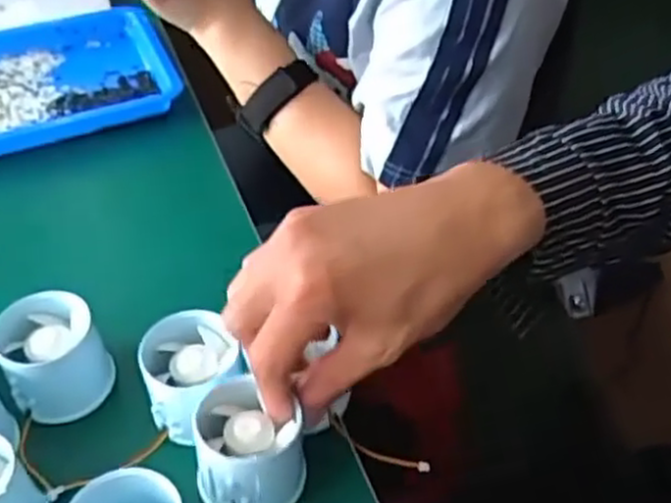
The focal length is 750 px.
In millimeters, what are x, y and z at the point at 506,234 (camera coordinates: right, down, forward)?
(81, -8, 351)

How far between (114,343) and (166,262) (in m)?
0.097

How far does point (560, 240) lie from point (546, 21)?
216 millimetres

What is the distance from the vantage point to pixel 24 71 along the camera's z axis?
68.1 cm

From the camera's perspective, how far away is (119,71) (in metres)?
0.688

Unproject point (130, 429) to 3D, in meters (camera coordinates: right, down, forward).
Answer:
(-0.120, 0.105, 0.448)

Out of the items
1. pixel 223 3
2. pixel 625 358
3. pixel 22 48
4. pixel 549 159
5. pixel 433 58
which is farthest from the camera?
pixel 22 48

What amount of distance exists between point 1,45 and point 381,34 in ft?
1.244

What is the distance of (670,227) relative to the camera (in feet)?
1.428

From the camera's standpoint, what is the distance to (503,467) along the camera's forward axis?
24.59 inches

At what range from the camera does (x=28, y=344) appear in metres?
0.419

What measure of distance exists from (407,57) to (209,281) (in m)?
0.362

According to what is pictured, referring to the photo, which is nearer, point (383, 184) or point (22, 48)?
point (383, 184)

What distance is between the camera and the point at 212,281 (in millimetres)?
771

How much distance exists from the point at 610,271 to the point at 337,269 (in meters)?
0.191

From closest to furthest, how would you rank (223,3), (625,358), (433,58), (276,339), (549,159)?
(276,339)
(549,159)
(433,58)
(223,3)
(625,358)

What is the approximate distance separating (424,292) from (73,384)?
0.205 m

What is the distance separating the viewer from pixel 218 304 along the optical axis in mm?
779

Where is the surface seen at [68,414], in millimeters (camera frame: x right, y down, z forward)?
(-148, 90, 424)

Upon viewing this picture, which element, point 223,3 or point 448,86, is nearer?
point 448,86

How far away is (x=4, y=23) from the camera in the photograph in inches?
28.89

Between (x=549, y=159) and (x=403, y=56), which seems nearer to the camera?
(x=549, y=159)

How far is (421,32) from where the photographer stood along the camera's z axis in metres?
0.493
